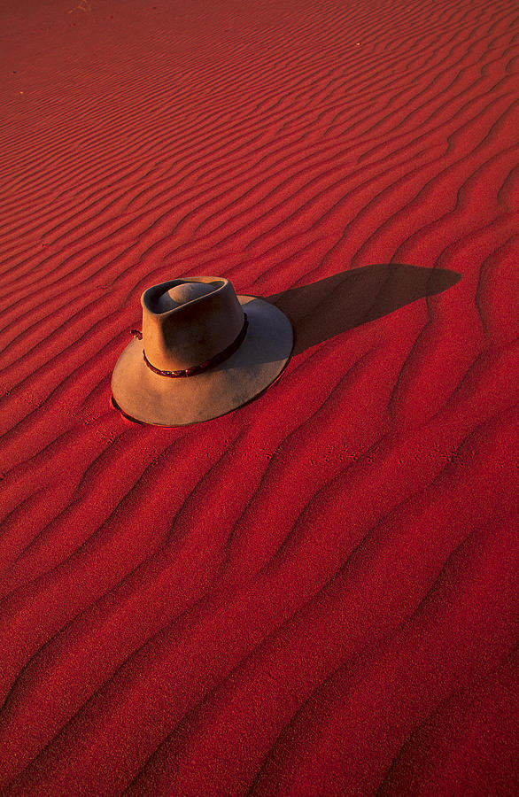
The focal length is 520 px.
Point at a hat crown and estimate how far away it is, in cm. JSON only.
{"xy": [189, 321], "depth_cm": 86.3}
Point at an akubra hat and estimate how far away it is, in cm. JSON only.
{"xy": [198, 352], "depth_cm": 89.9}
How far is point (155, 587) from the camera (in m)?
0.74
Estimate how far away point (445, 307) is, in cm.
98.1
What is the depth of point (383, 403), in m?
0.86
